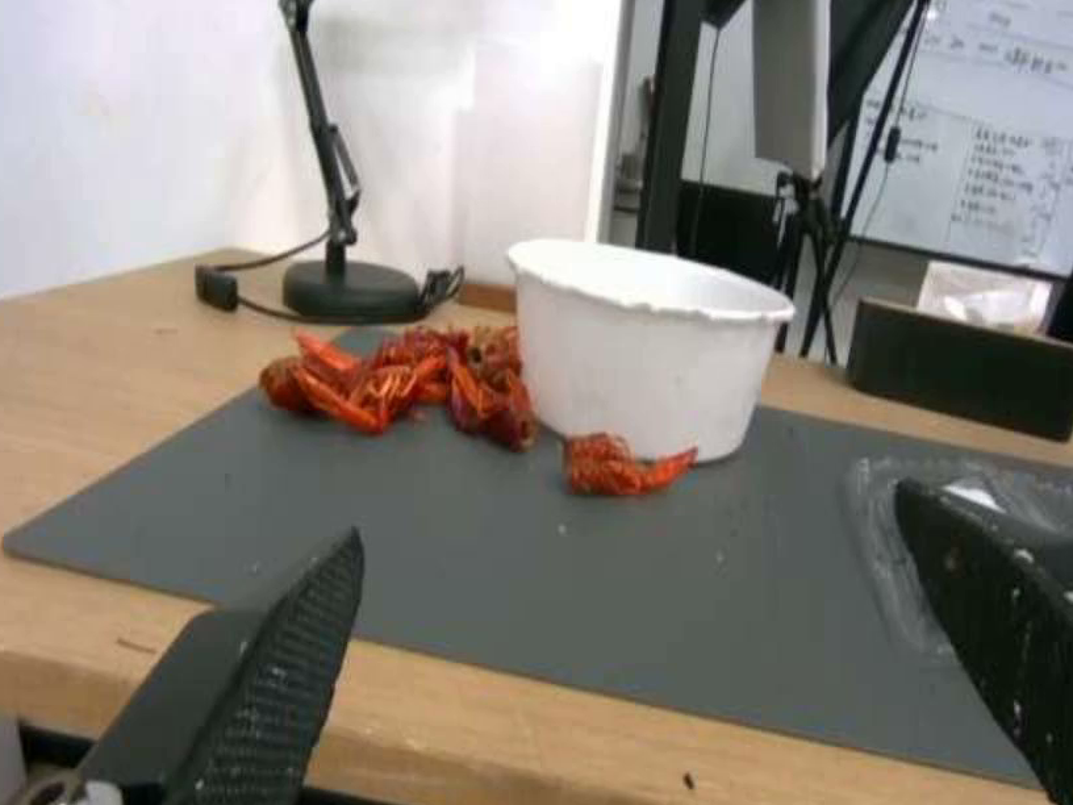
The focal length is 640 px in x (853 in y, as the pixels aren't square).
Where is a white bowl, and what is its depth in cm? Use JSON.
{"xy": [647, 343], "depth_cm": 41.9}
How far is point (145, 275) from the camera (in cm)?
69.1
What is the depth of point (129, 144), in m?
0.845
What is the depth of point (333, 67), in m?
0.790
